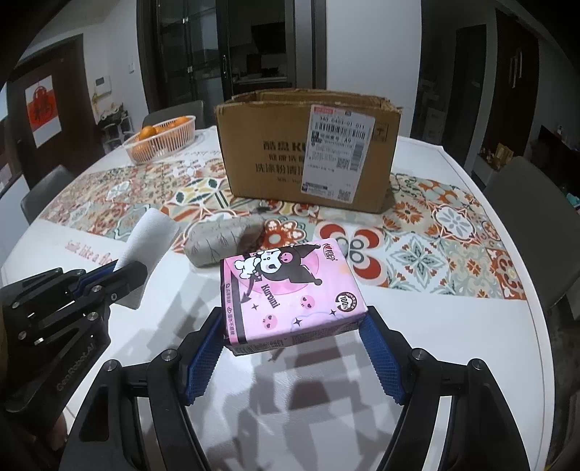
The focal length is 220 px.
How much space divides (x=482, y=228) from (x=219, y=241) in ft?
1.350

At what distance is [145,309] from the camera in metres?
0.204

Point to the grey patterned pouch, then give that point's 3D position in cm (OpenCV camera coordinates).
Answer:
(221, 242), at (-7.6, -0.7, 22.8)

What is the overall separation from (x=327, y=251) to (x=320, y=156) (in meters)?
0.182

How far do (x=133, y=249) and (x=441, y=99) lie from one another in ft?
12.778

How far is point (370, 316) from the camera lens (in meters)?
0.099

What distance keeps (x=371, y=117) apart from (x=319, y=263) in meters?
0.193

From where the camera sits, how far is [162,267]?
0.809 ft

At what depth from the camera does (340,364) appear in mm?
169

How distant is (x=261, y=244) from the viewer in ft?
0.882

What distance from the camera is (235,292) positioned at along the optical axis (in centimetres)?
10.7

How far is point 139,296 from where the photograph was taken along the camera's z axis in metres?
0.137

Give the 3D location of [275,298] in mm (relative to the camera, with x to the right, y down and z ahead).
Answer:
(-8, 23, 105)

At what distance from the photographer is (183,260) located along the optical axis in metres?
0.254

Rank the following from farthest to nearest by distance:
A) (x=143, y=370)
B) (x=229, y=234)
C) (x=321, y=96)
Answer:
(x=321, y=96) → (x=229, y=234) → (x=143, y=370)

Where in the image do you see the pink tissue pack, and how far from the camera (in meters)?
(290, 293), 0.106 meters

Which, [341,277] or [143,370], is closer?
[143,370]

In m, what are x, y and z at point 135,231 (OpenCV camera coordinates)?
(-0.113, -0.013, 0.131)
